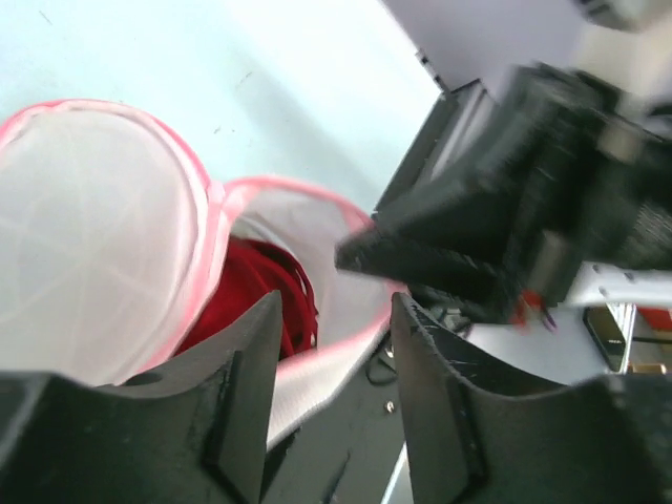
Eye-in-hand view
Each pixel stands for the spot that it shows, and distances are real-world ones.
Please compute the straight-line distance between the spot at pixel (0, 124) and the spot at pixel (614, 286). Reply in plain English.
The Euclidean distance from the spot at pixel (0, 124) to the spot at pixel (614, 286) measures 44.9 centimeters.
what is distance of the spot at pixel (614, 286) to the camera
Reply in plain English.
The range from the camera to the spot at pixel (614, 286) is 32.9 centimeters.
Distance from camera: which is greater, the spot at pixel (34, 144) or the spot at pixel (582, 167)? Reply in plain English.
Between the spot at pixel (34, 144) and the spot at pixel (582, 167), the more distant from the lens is the spot at pixel (34, 144).
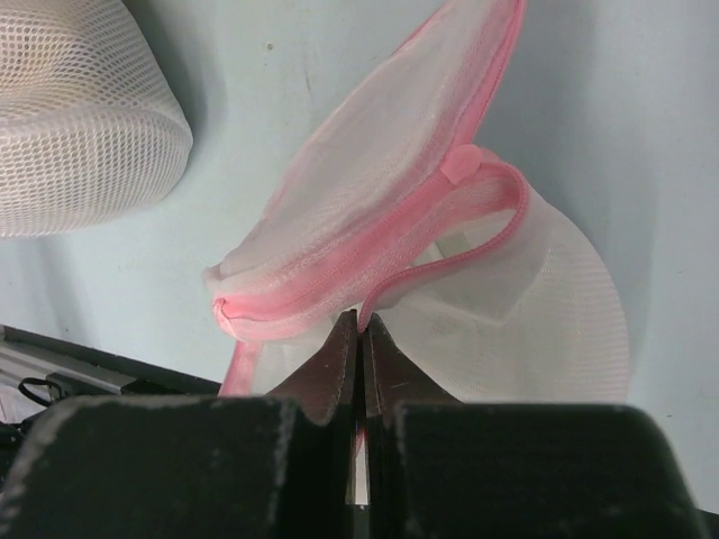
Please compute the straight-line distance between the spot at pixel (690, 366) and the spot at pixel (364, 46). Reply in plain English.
The Euclidean distance from the spot at pixel (690, 366) to the spot at pixel (364, 46) measures 22.3 centimeters.
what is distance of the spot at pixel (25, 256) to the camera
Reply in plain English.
The range from the camera to the spot at pixel (25, 256) is 51.9 centimeters.
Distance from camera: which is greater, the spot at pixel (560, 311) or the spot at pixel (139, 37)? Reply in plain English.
Between the spot at pixel (560, 311) and the spot at pixel (139, 37), the more distant from the lens is the spot at pixel (139, 37).
